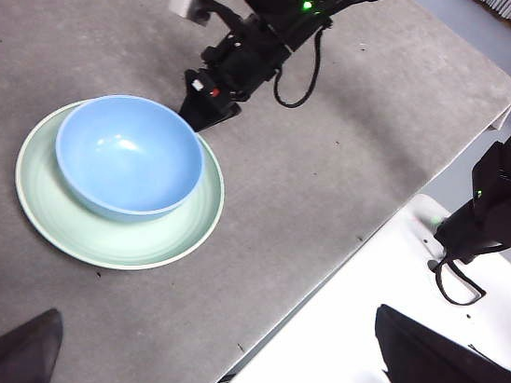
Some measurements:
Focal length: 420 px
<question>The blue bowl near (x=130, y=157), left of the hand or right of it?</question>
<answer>left</answer>
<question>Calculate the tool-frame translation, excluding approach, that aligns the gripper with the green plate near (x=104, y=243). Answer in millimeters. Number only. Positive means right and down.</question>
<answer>[-120, 108]</answer>
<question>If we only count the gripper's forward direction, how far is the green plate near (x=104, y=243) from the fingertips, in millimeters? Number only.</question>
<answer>295</answer>
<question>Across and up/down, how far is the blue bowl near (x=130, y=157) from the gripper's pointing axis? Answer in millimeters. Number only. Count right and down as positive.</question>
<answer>[-106, 37]</answer>
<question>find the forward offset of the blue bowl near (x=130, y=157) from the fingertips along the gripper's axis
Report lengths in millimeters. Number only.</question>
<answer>380</answer>
